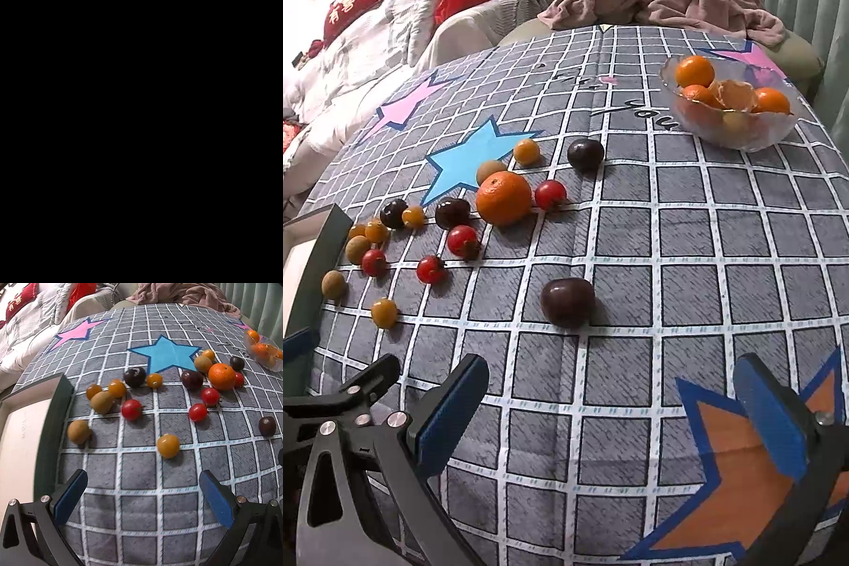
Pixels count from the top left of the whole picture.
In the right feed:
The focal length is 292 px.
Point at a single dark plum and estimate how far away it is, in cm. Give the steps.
Pixel: (567, 302)
Opposite edges: (541, 307), (595, 299)
Size in the image = sqrt((595 - 541)^2 + (307 - 299)^2) = 55 px
Physical size ≈ 2.9 cm
Distance from the camera = focal length * physical size / size in the image = 292 * 2.9 / 55 = 15.4 cm
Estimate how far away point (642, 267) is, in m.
0.171
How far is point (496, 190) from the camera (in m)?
0.171
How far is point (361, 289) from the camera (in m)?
0.184
